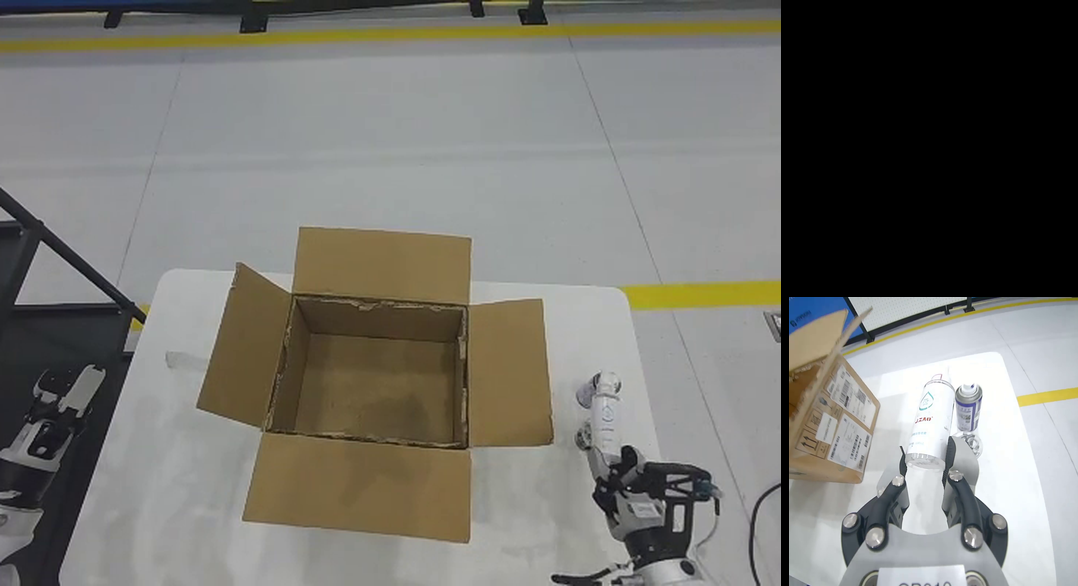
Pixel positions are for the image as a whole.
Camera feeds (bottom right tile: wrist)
need distance the table @ x=1006, y=475 to the point at x=1044, y=330
Measure in cm.
181.7 cm
What is the distance between the camera and the table @ x=1006, y=475, in cm?
24.1 cm
Give me the depth of the point at x=895, y=408. Measure in cm.
37.4 cm
farther from camera: the point at x=1023, y=351 than the point at x=988, y=486? Write 1 for yes and 0 for no.
1
Determine the distance from the point at x=988, y=486 to the point at x=818, y=406. Measure in cm.
32.1 cm
